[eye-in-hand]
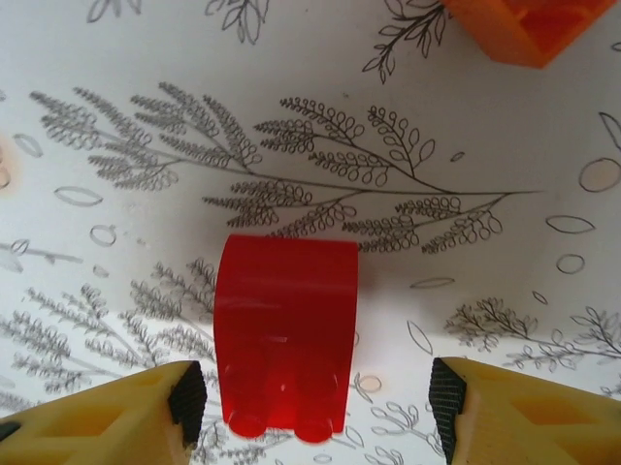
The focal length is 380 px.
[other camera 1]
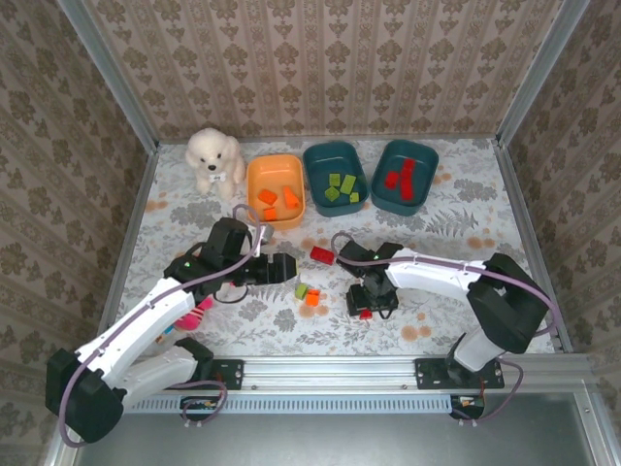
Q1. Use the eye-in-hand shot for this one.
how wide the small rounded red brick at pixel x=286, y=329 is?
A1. 1.2 inches

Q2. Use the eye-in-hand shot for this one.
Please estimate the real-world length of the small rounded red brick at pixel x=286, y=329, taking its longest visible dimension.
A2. 1.9 inches

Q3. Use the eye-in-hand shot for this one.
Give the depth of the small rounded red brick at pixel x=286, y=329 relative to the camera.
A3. 3.3 inches

